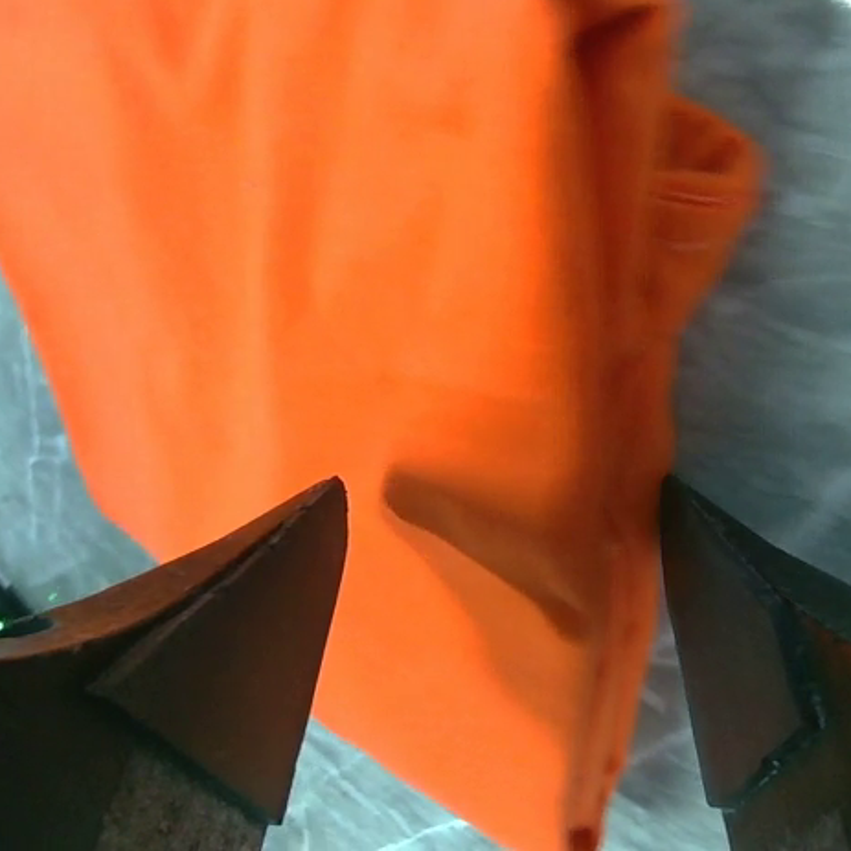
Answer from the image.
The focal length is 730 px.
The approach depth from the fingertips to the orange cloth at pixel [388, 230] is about two centimetres.
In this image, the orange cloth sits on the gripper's left.
